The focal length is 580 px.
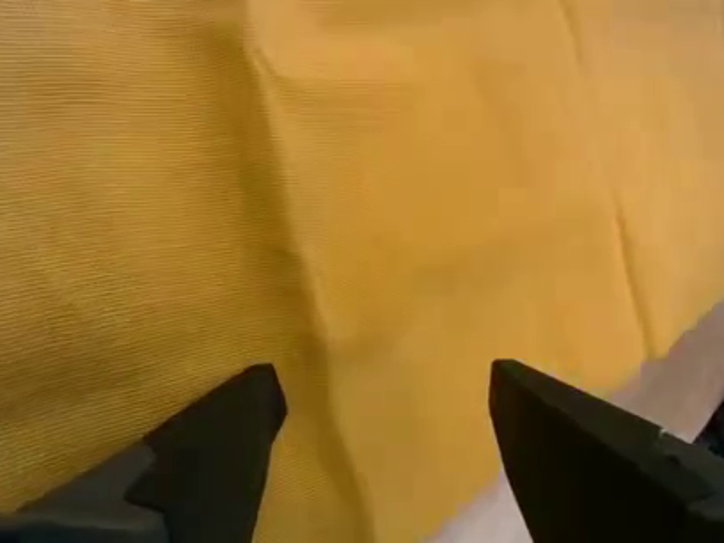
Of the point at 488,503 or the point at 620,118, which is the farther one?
the point at 620,118

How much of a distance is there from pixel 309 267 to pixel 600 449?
0.070 metres

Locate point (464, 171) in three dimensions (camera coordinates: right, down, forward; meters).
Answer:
(0.028, -0.028, 0.162)

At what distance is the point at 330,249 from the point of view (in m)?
0.128

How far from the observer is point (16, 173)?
92 millimetres

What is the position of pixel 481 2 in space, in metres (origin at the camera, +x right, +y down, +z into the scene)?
(0.035, -0.078, 0.171)

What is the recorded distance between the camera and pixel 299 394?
12.1 cm

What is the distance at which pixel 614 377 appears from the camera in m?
0.198

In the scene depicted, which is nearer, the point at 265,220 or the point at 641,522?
the point at 641,522

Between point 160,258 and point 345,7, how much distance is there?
0.250 ft

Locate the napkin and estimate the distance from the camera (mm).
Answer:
(116,192), 102 mm

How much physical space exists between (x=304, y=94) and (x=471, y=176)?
0.057 metres

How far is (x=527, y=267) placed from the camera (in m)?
0.174

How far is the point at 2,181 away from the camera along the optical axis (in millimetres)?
91

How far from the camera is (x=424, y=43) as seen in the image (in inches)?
6.19

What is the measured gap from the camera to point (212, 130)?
11.5 cm

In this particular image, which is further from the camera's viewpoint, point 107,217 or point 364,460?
point 364,460

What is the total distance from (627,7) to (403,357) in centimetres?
17.1
